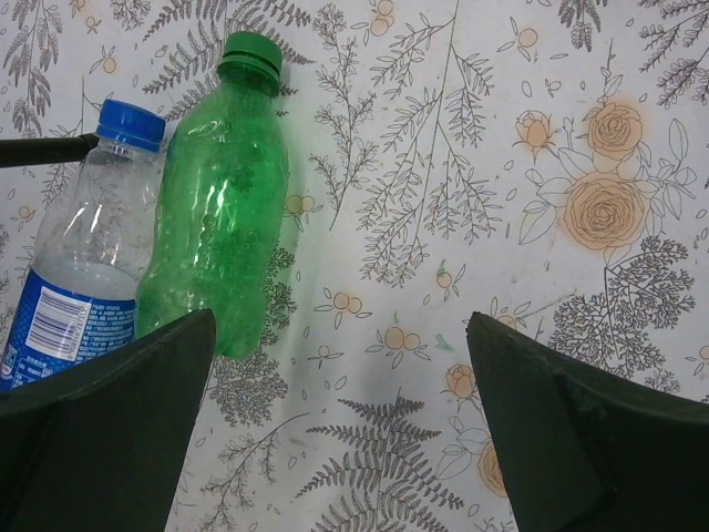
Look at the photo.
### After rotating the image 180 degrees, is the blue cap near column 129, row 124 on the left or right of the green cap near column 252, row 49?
right

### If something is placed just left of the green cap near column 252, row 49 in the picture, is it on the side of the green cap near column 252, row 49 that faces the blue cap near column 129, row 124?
yes

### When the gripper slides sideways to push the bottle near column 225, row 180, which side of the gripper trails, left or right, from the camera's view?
right

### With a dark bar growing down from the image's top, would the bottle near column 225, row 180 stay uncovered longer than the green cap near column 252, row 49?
yes

